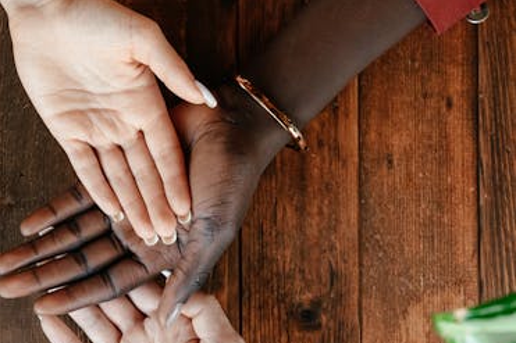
depth at the surface at column 377, row 131	89.8 centimetres.
the gold bangle bracelet depth value	84.6 centimetres.
range the gold bangle bracelet near column 274, row 113 to the surface at column 397, row 139	10.3 centimetres.
the surface at column 15, row 157 depth estimate	89.5 centimetres.
point-to-point distance the surface at column 377, row 131–the surface at column 49, row 56	23.7 centimetres.
the surface at column 397, row 139 distance from lens	89.8 centimetres.
camera range to the surface at column 49, row 56	81.6 centimetres.
